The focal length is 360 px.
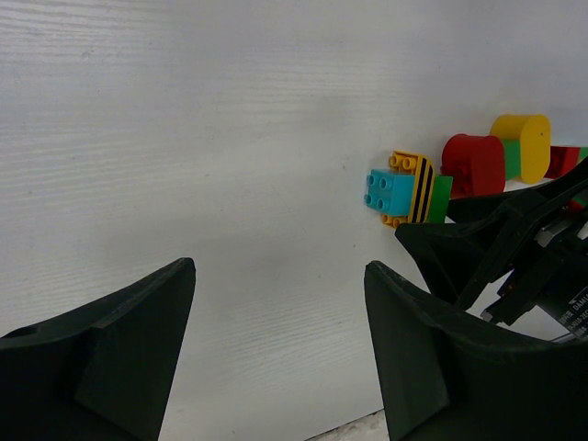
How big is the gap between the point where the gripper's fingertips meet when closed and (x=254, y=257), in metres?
0.125

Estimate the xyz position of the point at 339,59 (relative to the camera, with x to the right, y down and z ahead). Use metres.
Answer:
(0.035, -0.119, 0.256)

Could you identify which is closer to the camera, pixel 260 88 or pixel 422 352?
pixel 422 352

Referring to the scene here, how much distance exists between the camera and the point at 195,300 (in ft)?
0.863

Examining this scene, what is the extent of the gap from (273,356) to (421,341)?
0.239m

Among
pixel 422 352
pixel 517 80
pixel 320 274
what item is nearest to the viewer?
pixel 422 352

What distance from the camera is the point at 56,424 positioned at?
0.223ft

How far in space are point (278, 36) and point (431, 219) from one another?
0.580 feet

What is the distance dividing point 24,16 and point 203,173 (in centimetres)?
12.2

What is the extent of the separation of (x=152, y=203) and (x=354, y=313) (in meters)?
0.197

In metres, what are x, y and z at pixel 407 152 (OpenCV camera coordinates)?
(0.092, -0.057, 0.282)

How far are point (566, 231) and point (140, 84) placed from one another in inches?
9.55

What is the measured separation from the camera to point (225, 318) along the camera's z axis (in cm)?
27.6

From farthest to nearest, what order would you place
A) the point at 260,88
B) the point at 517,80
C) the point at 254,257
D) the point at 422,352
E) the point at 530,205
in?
1. the point at 517,80
2. the point at 254,257
3. the point at 260,88
4. the point at 530,205
5. the point at 422,352

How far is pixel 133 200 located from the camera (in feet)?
0.750

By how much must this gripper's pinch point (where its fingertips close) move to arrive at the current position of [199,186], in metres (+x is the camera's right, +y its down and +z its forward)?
(-0.056, -0.043, 0.093)

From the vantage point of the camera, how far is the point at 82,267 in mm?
228

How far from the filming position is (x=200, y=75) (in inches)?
8.82

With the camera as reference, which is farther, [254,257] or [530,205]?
[254,257]

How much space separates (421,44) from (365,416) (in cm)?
35.3

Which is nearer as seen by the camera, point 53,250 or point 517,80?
point 53,250

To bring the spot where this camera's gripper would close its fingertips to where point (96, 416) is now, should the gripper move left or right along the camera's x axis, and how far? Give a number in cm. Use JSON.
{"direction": "left", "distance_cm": 3.7}

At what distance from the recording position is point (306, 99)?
0.254 metres

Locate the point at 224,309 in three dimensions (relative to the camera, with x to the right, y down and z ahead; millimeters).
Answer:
(-50, 63, 274)

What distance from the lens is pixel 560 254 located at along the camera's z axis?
172 mm

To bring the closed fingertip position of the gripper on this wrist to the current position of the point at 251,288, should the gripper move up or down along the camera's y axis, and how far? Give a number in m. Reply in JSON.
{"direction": "down", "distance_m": 0.032}

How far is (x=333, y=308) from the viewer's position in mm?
314
